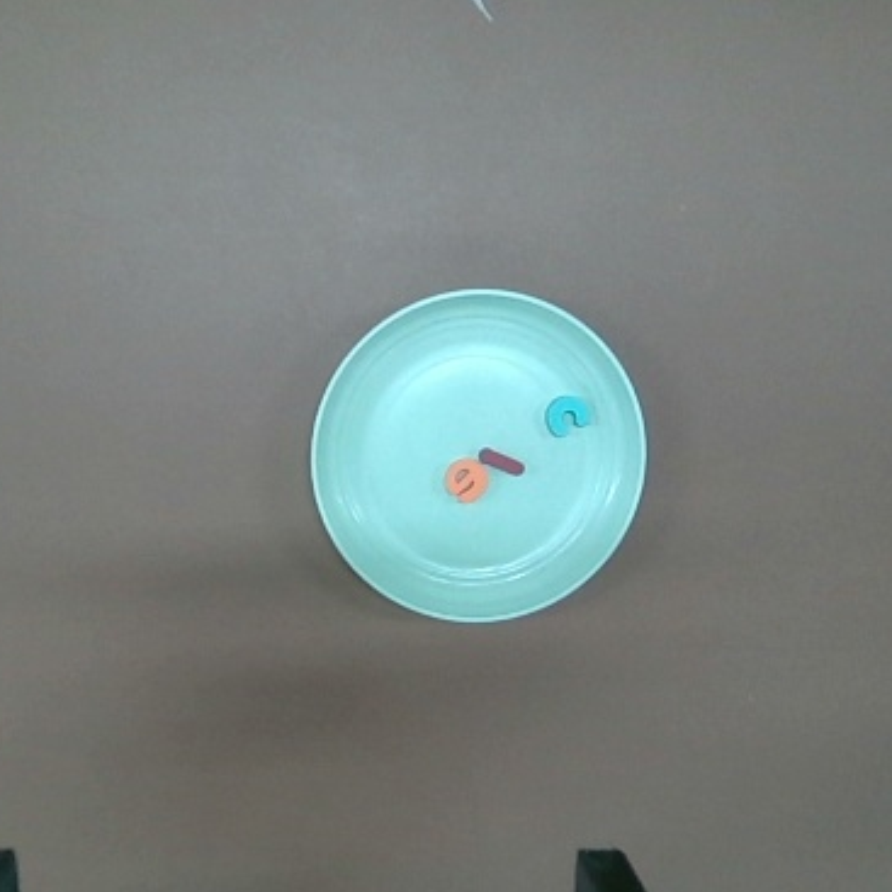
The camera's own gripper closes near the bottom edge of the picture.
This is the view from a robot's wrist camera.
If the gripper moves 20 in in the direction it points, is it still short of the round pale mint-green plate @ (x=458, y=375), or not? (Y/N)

N

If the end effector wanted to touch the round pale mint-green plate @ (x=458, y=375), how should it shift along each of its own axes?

right: 6.9 cm, up: 11.0 cm, forward: 41.6 cm

